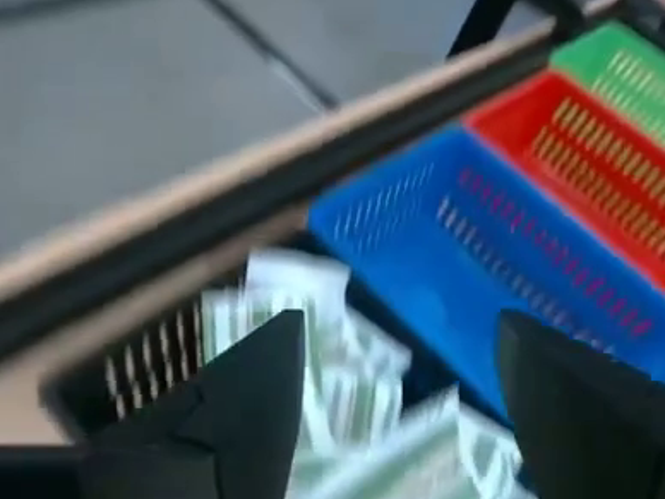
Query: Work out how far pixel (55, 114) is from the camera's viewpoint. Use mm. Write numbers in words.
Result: One thousand four hundred forty-one millimetres
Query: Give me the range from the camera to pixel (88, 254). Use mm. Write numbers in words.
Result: Two hundred thirty-one millimetres
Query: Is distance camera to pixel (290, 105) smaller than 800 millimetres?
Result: No
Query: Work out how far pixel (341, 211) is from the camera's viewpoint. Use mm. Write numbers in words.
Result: Two hundred thirty-eight millimetres
